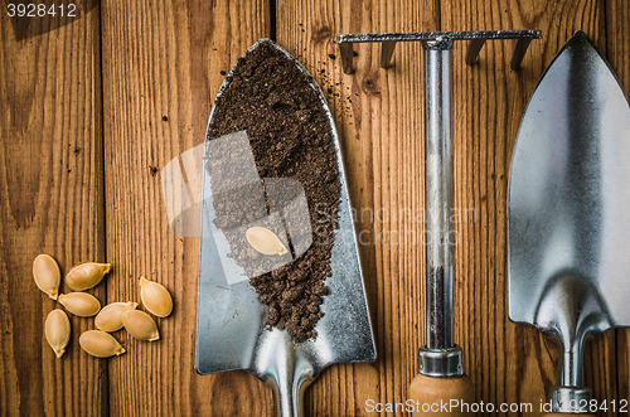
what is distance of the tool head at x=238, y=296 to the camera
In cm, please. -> 22.0
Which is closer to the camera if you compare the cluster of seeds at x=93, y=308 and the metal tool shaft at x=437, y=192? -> metal tool shaft
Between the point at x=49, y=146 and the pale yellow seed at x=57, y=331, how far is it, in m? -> 0.090
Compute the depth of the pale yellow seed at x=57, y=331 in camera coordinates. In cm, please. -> 23.0
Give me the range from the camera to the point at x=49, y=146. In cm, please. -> 23.6
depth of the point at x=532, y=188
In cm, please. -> 21.8
